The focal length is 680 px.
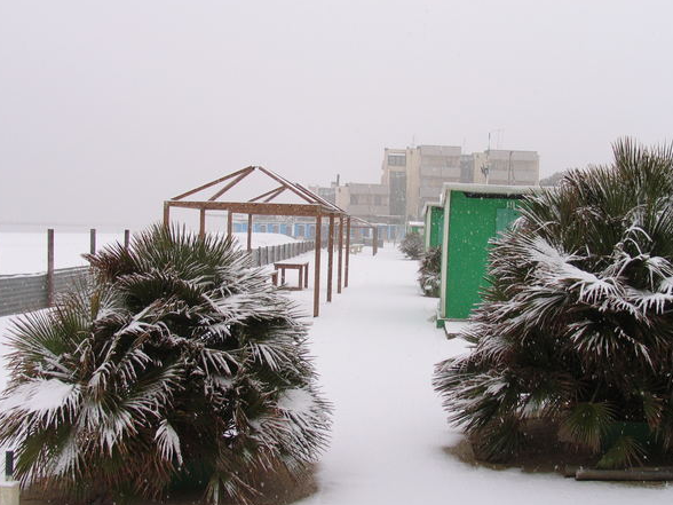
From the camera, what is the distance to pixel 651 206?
4.92 meters

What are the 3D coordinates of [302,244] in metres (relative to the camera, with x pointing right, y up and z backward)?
(-1.91, 0.45, -38.93)

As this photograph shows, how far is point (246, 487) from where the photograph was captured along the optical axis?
3.98 metres

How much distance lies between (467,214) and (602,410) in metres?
8.10

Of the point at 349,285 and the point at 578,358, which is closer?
the point at 578,358

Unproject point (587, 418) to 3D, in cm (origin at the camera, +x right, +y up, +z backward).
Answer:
(167, -110, -443)

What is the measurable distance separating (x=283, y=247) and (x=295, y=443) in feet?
87.9

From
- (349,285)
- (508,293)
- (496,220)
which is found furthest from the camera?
(349,285)

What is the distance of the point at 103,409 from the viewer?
3.78m

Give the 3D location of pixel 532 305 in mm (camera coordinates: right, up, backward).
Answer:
(1383, -371, -4734)

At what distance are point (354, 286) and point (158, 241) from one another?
16.3 meters

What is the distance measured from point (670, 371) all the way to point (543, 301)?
941 mm

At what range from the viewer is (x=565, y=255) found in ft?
16.1

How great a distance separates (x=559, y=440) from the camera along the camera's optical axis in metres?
4.87

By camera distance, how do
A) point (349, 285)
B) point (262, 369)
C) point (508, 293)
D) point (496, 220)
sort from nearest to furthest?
point (262, 369)
point (508, 293)
point (496, 220)
point (349, 285)

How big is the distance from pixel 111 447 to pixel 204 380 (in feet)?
2.09

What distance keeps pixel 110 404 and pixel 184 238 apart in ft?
4.46

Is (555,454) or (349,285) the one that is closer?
(555,454)

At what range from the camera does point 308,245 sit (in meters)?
41.2

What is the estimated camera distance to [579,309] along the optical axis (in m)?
4.50

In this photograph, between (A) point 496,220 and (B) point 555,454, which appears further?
(A) point 496,220

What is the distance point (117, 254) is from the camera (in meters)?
4.59

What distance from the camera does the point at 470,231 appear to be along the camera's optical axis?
1234 cm
